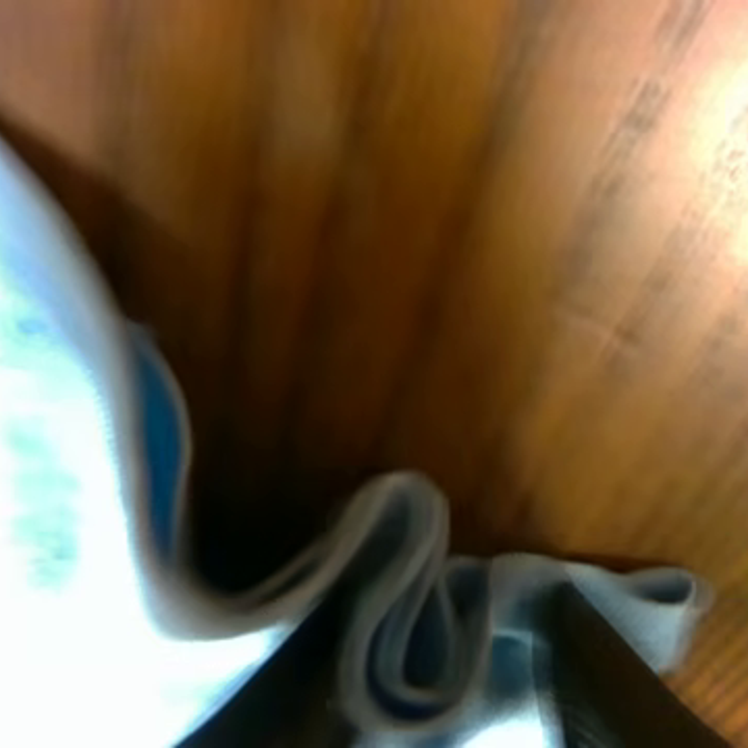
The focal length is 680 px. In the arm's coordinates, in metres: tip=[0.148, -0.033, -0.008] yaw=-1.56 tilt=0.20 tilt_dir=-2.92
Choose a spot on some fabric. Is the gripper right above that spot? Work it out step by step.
Fabric: pixel (13, 622)
Spot straight below the gripper: (451, 618)
Gap right in the image ~ -0.063 m
Gap up in the image ~ -0.002 m
Image right, in the arm's axes = (cos(yaw), sin(yaw)) = (cos(-1.56), sin(-1.56)) = (0.011, -1.000)
Image up, in the arm's axes = (-sin(yaw), cos(yaw)) = (1.000, 0.011)
Move = gap right * image right + gap up * image up = -0.063 * (0.011, -1.000) + (-0.002) * (1.000, 0.011) = (-0.003, 0.063) m
Goal = tip + move = (0.148, -0.033) + (-0.003, 0.063) = (0.145, 0.030) m
Distance to move = sqrt((-0.003)**2 + 0.063**2) = 0.063 m
Lined up (within 0.02 m)? 0.063 >= 0.02, so no
